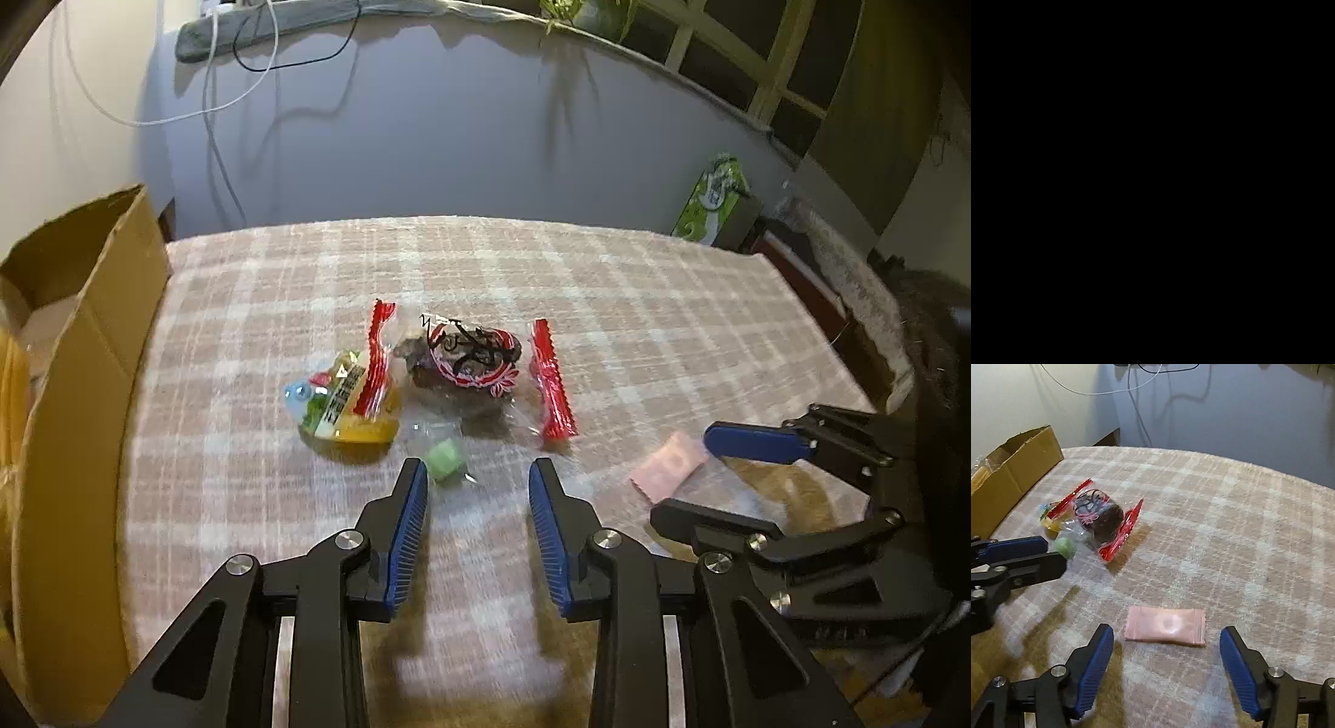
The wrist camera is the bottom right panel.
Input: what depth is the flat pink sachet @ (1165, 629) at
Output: 12.4 cm, roughly.
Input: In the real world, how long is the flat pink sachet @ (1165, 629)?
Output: 5.0 cm, roughly.
